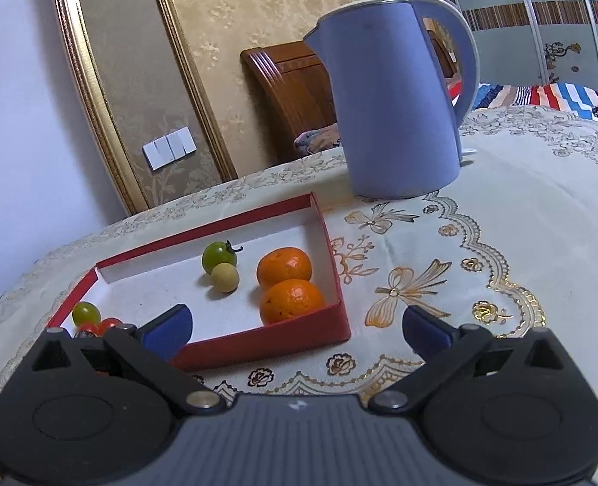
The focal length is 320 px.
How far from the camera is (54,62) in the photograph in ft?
2.37

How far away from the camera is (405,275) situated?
0.24 meters

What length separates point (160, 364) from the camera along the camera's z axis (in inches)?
2.68

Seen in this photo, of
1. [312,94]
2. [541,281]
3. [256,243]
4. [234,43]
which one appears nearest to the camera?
[541,281]

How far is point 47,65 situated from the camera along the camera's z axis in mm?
708

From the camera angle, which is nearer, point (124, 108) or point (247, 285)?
point (247, 285)

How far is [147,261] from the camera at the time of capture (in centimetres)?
38.5

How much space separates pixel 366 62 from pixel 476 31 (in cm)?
345.7

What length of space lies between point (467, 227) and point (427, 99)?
155mm

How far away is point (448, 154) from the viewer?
13.61 inches

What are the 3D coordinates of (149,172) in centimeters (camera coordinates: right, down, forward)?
(-49.6, -23.2, 96.6)

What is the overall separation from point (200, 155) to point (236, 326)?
0.95 metres

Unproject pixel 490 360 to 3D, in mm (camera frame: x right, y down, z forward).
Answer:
(54, 34, 75)

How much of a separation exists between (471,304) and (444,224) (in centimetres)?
10.9

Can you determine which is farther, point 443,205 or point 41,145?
point 41,145

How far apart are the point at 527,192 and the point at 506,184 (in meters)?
0.03

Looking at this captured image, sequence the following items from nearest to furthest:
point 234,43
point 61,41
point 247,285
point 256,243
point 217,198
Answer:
point 247,285
point 256,243
point 217,198
point 61,41
point 234,43

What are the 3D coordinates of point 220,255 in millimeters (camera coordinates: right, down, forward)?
(-76, 12, 307)

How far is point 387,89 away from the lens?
0.31 metres

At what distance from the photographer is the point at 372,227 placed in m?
0.32

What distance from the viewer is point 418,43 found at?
0.961 ft

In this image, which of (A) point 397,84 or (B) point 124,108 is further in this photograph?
(B) point 124,108

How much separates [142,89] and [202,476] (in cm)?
113.1
